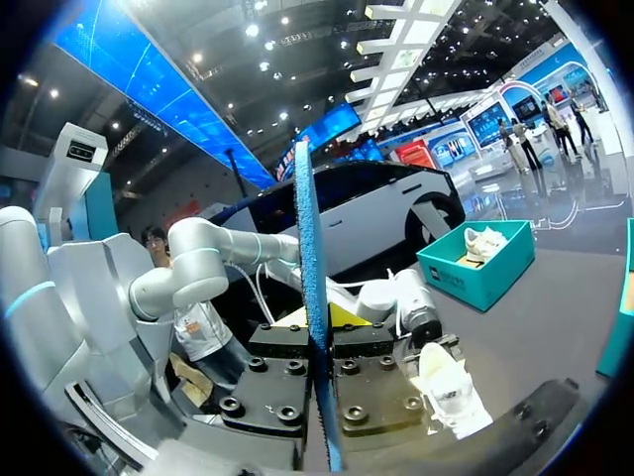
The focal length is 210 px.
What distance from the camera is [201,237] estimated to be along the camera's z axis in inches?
16.21

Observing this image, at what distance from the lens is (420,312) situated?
43.7cm

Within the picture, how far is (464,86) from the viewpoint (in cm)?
548.4

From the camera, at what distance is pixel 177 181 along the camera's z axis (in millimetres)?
5484

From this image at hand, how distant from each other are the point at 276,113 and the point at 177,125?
303.8 cm

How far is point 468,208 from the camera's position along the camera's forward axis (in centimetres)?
472.0

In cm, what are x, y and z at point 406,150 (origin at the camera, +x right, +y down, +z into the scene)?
(276.9, -255.0, 610.6)

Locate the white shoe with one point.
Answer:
(448, 381)

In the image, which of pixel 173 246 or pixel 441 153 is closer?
pixel 173 246

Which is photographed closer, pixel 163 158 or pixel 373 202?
pixel 373 202

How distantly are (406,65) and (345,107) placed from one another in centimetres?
260.6

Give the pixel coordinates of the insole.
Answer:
[308, 247]

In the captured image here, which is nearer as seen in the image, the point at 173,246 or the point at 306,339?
the point at 306,339

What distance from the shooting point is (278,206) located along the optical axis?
2.838 metres

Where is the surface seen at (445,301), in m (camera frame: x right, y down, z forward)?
(0.412, 0.244, 0.581)

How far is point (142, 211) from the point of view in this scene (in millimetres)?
5125

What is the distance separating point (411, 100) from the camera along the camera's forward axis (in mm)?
6159

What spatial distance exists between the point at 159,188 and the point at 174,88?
3413 millimetres

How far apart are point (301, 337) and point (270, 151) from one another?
7.043 meters
